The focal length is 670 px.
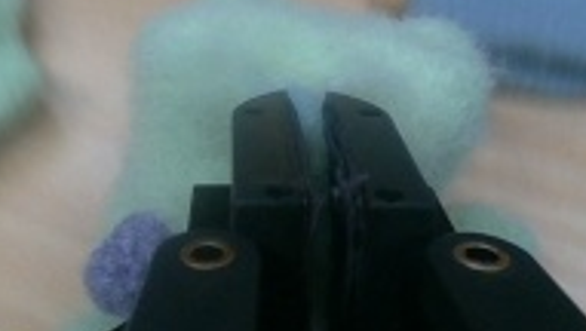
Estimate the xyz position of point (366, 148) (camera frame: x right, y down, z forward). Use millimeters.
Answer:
(9, -2, 84)

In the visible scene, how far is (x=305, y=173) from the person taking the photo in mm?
80

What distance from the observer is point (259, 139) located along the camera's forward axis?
87 mm

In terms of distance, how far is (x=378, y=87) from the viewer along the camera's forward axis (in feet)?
0.323

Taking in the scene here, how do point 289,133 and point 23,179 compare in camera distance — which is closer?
point 289,133

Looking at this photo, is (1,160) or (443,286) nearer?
(443,286)

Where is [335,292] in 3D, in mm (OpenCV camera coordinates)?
(5, 15, 81)

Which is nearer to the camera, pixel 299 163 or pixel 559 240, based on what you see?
pixel 299 163

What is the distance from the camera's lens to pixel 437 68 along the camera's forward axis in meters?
0.100

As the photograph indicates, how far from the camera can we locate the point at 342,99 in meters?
0.095

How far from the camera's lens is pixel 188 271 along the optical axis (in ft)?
0.224

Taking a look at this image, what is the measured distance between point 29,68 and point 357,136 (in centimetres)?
10.8

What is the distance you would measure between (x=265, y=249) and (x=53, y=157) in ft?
0.349

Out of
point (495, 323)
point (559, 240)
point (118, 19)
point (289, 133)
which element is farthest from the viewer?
point (118, 19)

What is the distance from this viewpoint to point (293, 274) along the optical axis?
0.250 feet

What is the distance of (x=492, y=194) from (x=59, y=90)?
0.374ft

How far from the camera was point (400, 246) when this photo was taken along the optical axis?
0.249 feet

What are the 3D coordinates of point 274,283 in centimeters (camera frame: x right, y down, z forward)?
(-0.2, 1.3, 7.6)

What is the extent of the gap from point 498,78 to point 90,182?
0.105 m

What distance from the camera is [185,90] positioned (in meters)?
0.106

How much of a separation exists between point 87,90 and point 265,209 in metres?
0.116

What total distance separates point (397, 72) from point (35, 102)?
105 millimetres

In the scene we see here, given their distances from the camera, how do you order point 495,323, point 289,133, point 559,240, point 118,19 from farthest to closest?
1. point 118,19
2. point 559,240
3. point 289,133
4. point 495,323
